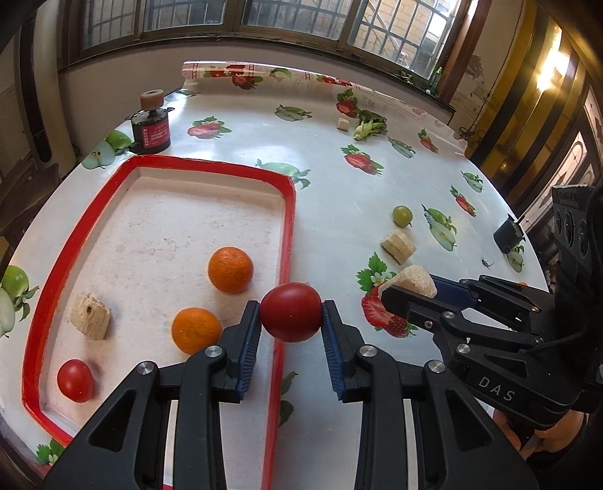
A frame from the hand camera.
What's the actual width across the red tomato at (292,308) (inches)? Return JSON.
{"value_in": 1.3}
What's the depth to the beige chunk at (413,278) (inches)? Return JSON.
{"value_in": 5.4}
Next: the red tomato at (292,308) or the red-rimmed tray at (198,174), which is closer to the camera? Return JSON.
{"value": "red tomato"}
